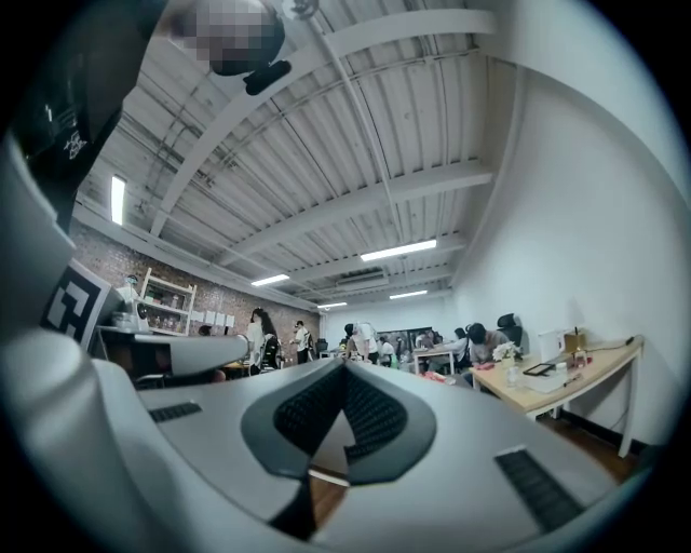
In three-dimensional space, how far apart are point x=244, y=322 and point x=428, y=223? Use m. Round it.
about 5.3 m
In three-dimensional space, how far apart are point x=226, y=270 and point x=342, y=220? Use m. Round it.
about 3.1 m
In three-dimensional space, how far apart are point x=333, y=311 and point x=308, y=136? Use m. Round it.
about 5.6 m
Give me the depth of point x=244, y=322. Use m. Round it.
about 4.2 m
How far is point x=308, y=136 from me, looking through this camera? Use m. Round it.
about 1.4 m
So is point x=428, y=223 further from the camera than 6 m, would you say?
no
From the camera's viewpoint, is point x=333, y=311 closer in than point x=226, y=270?
no
Along the viewing direction, how far away is point x=342, y=220? Use m. Round it.
about 2.8 m
